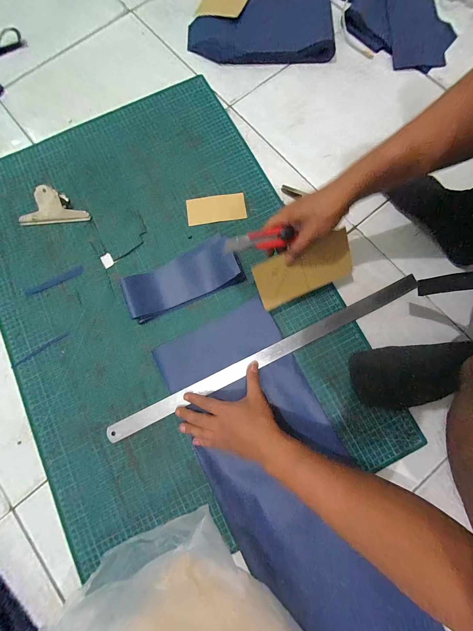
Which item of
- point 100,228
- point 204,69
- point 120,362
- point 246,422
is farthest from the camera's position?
point 204,69

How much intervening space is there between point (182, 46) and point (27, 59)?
376 mm

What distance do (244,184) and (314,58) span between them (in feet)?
1.188

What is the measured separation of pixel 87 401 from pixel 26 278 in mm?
274

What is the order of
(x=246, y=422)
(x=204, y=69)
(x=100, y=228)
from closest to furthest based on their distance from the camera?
(x=246, y=422)
(x=100, y=228)
(x=204, y=69)

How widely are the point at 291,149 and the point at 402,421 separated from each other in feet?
1.893

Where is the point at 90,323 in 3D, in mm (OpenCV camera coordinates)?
(-279, 16, 454)

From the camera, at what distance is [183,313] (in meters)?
0.448

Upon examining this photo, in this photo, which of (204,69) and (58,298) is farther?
(204,69)

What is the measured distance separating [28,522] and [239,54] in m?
1.041

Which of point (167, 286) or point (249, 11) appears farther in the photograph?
point (249, 11)

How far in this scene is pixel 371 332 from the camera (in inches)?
17.02

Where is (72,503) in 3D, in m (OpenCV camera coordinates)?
(-0.271, 0.310, 0.392)

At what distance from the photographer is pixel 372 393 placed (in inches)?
16.41

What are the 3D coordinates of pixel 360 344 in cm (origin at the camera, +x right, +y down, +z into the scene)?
(22.2, 5.3, 42.7)

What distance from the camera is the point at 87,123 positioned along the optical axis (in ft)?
1.749

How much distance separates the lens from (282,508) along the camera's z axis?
0.382 metres

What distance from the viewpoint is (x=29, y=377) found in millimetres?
433

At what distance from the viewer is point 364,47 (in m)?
0.559

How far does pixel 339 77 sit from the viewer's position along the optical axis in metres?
0.565

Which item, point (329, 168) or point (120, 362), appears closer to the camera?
point (120, 362)

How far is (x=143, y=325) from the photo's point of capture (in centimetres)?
44.6

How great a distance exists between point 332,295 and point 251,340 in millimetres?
176
